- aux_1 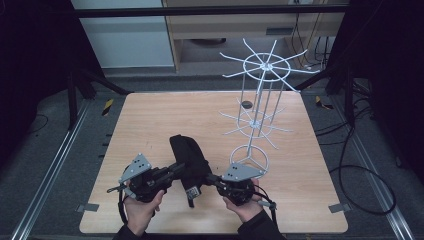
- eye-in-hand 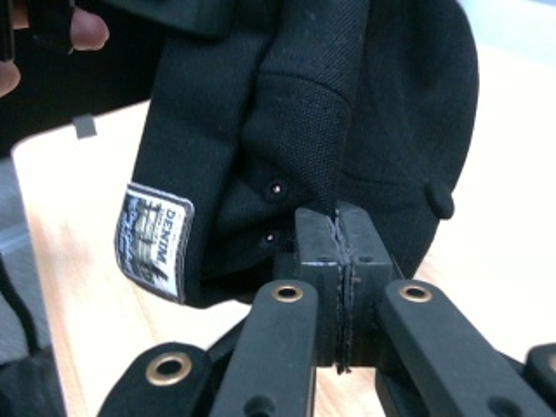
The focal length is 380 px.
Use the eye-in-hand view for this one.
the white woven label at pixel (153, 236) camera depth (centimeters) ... 12.7
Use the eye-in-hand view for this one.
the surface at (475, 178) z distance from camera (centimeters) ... 32.0
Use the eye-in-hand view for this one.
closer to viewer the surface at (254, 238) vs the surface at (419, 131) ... surface at (254, 238)
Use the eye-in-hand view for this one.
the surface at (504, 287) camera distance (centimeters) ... 23.9
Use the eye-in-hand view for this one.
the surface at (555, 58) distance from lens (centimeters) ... 114.3
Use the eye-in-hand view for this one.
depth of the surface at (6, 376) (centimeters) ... 32.0
